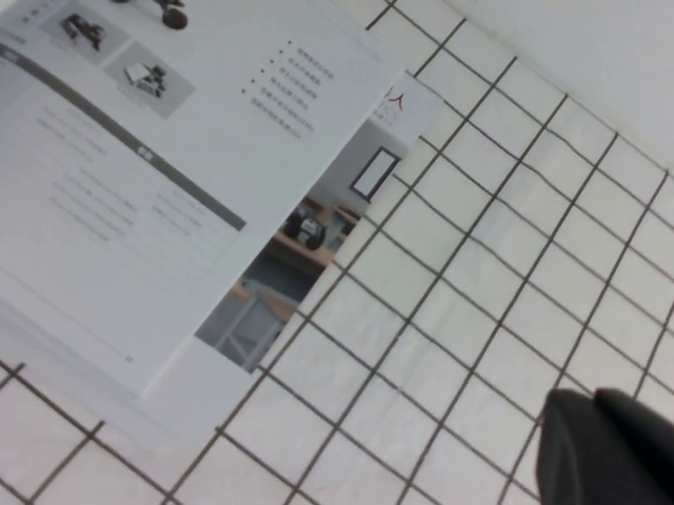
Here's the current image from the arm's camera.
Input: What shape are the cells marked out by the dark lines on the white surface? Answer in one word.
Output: Square
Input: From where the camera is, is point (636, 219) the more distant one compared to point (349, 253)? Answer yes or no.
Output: Yes.
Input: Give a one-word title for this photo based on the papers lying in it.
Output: Brochures
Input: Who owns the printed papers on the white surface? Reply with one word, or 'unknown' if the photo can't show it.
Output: Unknown
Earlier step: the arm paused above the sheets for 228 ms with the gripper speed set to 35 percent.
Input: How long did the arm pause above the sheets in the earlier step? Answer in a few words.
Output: 228 ms
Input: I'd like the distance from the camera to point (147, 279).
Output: Approx. 33 centimeters.
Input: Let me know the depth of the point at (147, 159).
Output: Approx. 36 centimeters.
